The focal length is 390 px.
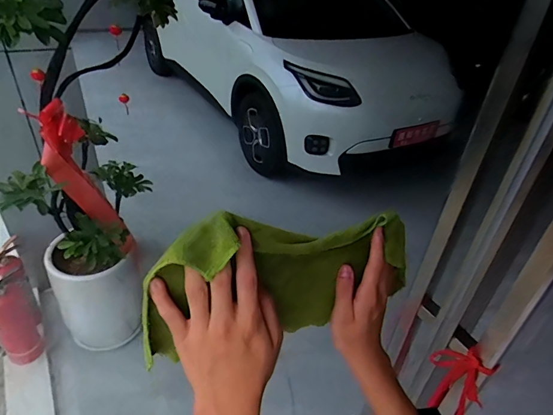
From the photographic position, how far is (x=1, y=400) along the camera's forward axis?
4.998 feet

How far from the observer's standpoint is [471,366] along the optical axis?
0.674 m

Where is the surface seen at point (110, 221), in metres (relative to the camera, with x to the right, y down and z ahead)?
(-0.561, 0.048, 1.313)

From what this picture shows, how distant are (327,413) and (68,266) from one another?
112.2 centimetres

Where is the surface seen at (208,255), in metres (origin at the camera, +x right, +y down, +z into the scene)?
(-0.052, 0.037, 0.300)

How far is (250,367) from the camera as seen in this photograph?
32.7 cm

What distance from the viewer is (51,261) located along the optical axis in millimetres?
1489

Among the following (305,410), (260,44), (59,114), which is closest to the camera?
(59,114)

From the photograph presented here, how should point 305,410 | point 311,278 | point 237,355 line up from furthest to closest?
point 305,410 > point 311,278 > point 237,355

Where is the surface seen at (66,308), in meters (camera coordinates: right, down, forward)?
(-0.870, 0.418, 1.607)

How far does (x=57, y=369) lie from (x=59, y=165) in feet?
3.112

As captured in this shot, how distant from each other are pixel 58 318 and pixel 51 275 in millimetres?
396

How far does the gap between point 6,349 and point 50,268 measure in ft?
1.441

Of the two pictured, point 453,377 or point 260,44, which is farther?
point 260,44

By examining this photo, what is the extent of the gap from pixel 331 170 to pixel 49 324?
1.975 metres

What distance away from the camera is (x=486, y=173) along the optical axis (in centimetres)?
89.9

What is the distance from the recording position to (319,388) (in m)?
1.373

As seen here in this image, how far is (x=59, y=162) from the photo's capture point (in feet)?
3.829

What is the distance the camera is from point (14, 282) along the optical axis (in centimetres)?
149.6

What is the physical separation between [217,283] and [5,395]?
68.30 inches

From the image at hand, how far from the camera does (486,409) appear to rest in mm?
1264

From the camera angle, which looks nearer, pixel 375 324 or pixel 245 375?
pixel 245 375
